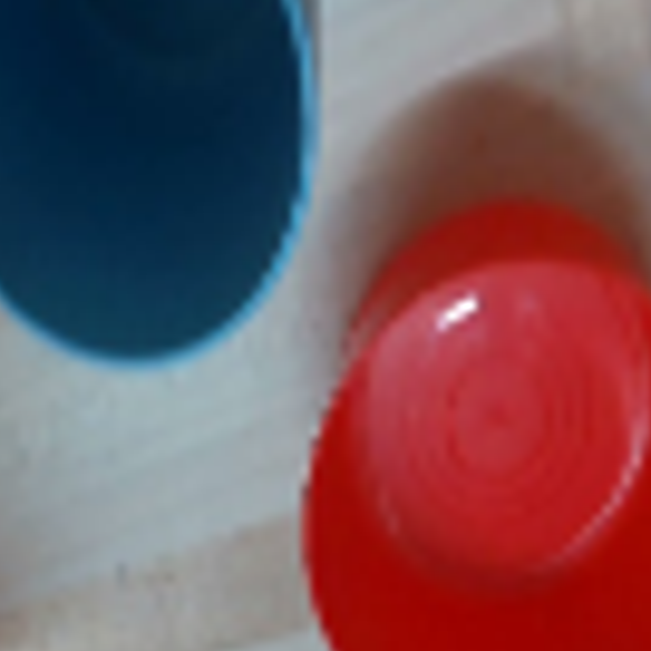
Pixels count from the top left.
The scene depth at pixel 150,160 is 0.30 meters.
Of the two, pixel 558,228 and pixel 247,238, the farther is pixel 558,228.
The depth of pixel 587,383 minus the depth of pixel 199,199 comes out to 0.08 meters.
Seen from the camera, pixel 170,315 lies at a depth of 0.25 meters.
The distance between the lens and pixel 354,374 is 0.36 meters.
